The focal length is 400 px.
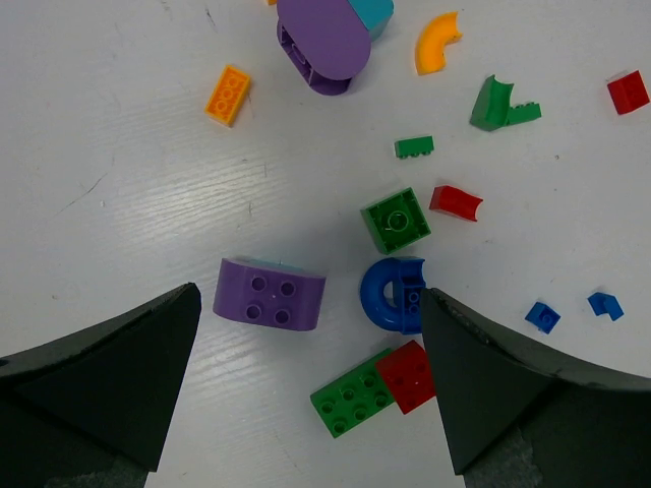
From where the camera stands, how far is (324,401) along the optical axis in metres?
0.26

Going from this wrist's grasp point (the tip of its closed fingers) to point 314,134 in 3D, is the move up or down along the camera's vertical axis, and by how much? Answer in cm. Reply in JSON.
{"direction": "up", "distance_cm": 9.0}

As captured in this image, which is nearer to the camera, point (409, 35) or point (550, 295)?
point (409, 35)

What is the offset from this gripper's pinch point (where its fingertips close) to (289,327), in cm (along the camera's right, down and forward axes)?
(-1.4, 2.8, 7.5)

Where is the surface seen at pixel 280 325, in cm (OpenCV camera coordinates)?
(-2.4, 4.4, 22.2)

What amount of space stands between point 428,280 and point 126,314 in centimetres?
20.6

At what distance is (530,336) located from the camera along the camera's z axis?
285mm

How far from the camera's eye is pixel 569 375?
2.76 inches

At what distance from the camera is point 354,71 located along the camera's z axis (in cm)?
22.5

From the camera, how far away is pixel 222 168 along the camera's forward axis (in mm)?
251

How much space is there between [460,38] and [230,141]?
16.6cm

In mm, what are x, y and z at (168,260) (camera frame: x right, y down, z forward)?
(-99, 9, 251)

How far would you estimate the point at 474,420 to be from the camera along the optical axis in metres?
0.10

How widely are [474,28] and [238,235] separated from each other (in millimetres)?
208

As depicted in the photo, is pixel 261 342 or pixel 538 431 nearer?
pixel 538 431

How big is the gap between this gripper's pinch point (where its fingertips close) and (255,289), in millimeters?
77

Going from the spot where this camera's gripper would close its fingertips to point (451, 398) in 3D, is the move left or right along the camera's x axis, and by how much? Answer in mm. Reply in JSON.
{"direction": "right", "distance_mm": 43}

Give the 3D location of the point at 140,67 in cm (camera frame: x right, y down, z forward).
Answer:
(-11.2, -10.9, 24.1)

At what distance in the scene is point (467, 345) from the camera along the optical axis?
103 millimetres

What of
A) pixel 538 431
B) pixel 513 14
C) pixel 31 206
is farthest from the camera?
pixel 513 14

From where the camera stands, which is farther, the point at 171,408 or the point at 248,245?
the point at 248,245

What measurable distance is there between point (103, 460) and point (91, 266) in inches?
7.44

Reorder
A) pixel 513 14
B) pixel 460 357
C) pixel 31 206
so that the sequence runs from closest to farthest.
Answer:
pixel 460 357, pixel 31 206, pixel 513 14

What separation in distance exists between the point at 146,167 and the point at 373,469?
10.01 inches

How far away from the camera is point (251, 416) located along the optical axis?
26.5 centimetres

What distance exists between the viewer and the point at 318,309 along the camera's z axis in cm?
24.1

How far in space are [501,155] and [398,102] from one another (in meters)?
0.08
